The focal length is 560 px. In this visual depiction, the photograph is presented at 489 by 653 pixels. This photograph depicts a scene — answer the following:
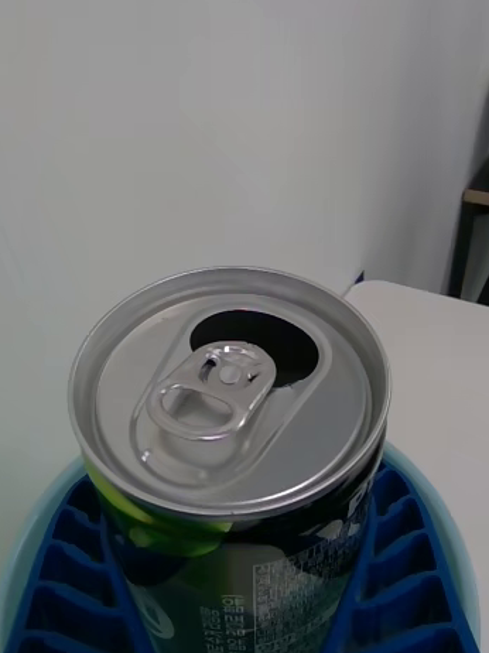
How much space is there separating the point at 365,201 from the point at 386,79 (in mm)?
147

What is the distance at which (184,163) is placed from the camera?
1.237ft

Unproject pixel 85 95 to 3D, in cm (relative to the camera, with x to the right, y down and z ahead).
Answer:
(-8.5, -12.4, 29.0)

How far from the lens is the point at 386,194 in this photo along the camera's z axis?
0.766 metres

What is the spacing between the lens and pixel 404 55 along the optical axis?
678 mm

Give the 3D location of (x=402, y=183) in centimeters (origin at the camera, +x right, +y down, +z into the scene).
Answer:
(23.5, -21.5, 81.7)

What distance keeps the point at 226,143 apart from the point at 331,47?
184mm

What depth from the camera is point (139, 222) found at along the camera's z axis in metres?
0.357

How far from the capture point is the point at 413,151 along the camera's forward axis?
2.698 ft

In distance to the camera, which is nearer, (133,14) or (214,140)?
(133,14)

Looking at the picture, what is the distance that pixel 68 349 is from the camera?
0.338 m

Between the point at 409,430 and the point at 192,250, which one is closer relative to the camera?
the point at 192,250

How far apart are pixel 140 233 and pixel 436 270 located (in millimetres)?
983

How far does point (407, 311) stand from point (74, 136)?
499 millimetres

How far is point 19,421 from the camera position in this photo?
1.059 feet

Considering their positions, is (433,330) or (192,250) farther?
(433,330)

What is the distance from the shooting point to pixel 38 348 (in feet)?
1.044
